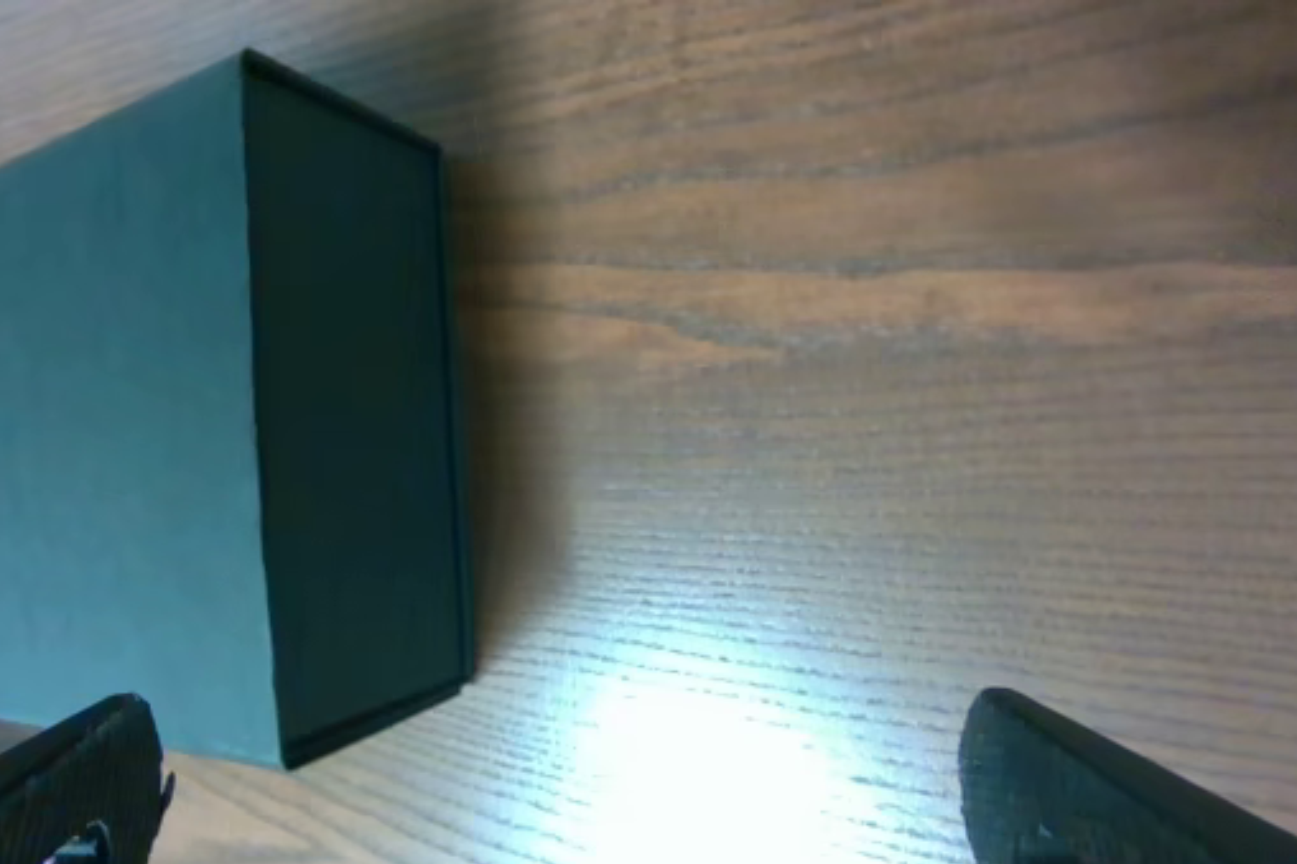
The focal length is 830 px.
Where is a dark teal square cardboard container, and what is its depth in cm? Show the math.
Position in the image: (174, 457)
Edge pixels: (161, 93), (182, 750)
Size in pixels = √((182 − 161)² + (750 − 93)²) = 657 px
Actual size ≈ 17.7 cm
Distance from the camera = focal length × actual size ÷ size in pixels = 830 × 17.7 ÷ 657 = 22.4 cm
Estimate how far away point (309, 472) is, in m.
0.217
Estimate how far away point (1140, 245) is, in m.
0.179
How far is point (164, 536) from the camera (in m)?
0.220
